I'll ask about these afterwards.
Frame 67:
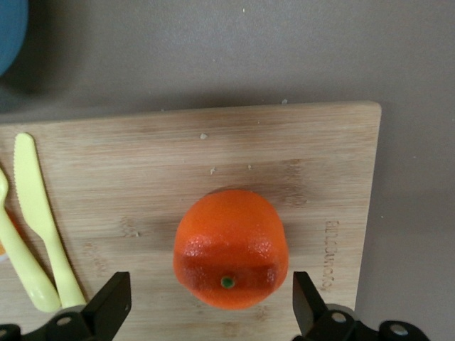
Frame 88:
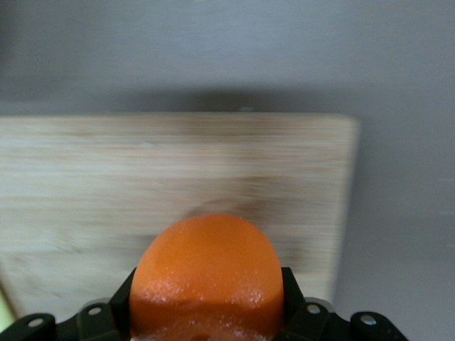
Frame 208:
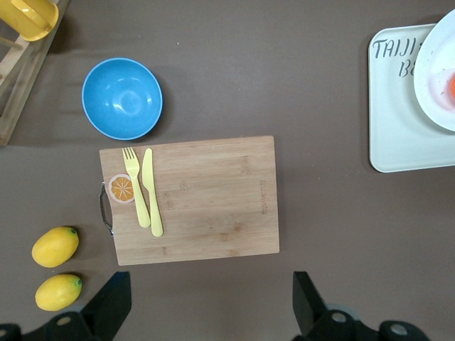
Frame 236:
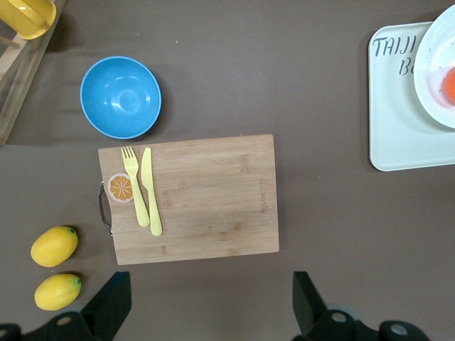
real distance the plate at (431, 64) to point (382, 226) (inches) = 13
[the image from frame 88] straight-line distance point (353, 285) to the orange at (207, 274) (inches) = 6
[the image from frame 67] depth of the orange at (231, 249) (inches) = 6
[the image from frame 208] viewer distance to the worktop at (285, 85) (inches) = 20
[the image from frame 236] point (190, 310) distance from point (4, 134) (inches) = 20
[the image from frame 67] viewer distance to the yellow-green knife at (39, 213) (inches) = 8
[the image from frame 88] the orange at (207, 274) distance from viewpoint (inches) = 4
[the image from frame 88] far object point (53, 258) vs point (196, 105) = point (53, 258)
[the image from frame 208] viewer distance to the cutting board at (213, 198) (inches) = 21
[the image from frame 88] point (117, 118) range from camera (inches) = 6
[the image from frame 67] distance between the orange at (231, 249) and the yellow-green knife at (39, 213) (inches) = 6
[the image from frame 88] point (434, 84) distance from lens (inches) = 6
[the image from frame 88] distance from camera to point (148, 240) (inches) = 7
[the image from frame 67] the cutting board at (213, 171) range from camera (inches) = 8
